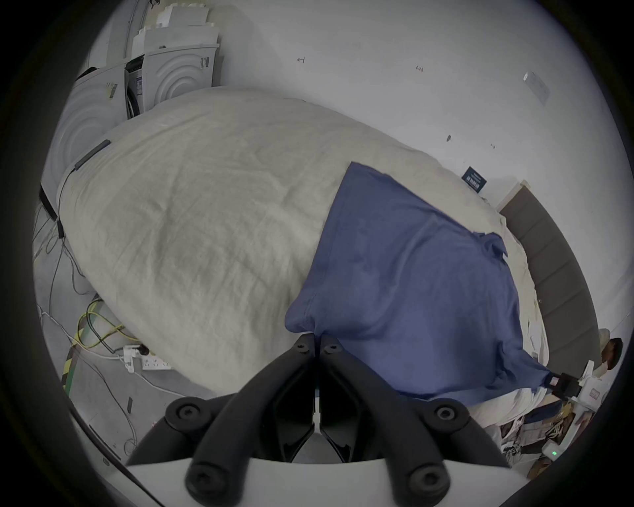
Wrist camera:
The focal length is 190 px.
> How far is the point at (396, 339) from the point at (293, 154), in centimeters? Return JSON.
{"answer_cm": 41.7}
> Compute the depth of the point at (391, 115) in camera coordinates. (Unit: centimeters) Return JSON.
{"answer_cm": 82.4}
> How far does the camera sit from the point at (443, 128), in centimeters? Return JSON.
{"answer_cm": 75.2}
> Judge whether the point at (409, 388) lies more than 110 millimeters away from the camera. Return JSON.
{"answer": true}
